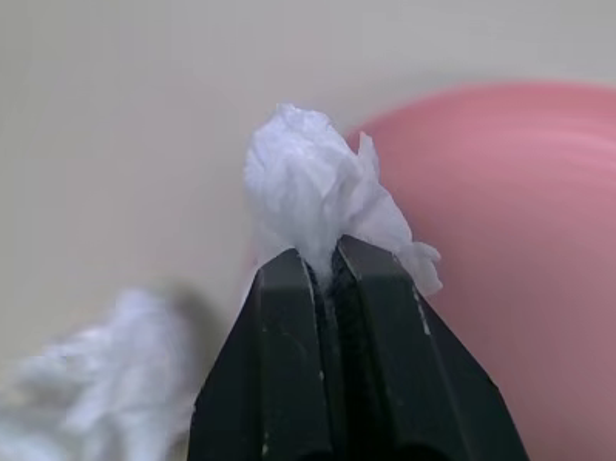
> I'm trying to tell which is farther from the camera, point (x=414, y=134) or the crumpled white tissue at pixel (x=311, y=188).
Of the two, point (x=414, y=134) and the crumpled white tissue at pixel (x=311, y=188), the farther is point (x=414, y=134).
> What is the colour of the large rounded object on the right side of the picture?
Pink
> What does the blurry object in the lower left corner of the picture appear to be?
A wad of tissue
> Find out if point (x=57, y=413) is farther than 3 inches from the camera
yes
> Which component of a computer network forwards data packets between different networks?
A router
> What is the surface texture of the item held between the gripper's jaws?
Crumpled and wrinkled
